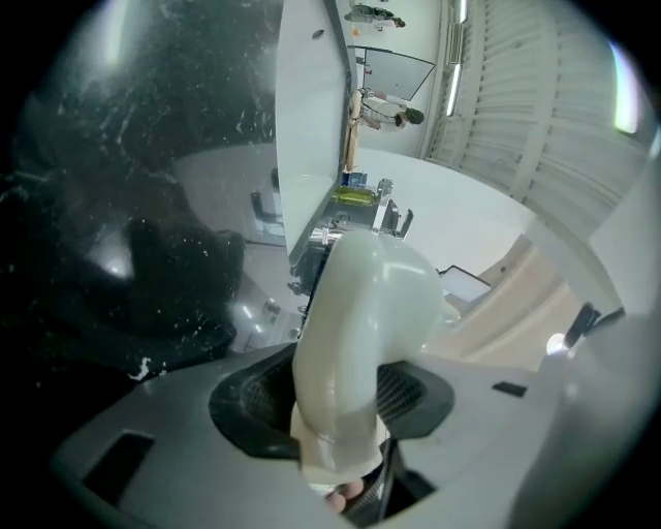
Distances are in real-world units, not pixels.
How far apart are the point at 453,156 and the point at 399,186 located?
10.007 feet

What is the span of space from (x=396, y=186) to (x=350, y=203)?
782 mm

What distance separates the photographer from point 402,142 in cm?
310.4

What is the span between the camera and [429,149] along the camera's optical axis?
318.8 cm

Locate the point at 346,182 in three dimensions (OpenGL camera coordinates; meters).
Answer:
(0.063, 0.395, -0.685)

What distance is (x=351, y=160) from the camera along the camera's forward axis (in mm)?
563

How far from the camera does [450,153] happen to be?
2.512m

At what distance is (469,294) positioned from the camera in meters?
1.122

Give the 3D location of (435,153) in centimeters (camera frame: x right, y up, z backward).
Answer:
(263.5, 290.8, -308.6)

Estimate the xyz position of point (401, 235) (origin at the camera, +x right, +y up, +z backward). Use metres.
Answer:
(0.164, 0.074, -0.356)

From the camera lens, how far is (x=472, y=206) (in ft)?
3.327

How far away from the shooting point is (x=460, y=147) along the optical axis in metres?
2.203

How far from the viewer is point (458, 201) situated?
1.033 metres

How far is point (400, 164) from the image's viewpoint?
37.92 inches
